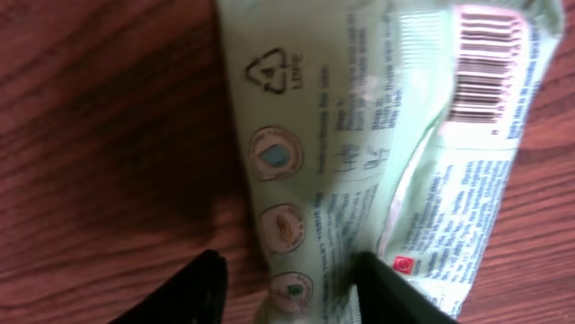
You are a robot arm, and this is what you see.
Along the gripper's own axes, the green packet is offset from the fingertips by 2 centimetres to the right, 6 centimetres up and 0 centimetres forward.
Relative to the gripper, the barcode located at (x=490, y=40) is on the right.
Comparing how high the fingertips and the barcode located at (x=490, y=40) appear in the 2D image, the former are lower.
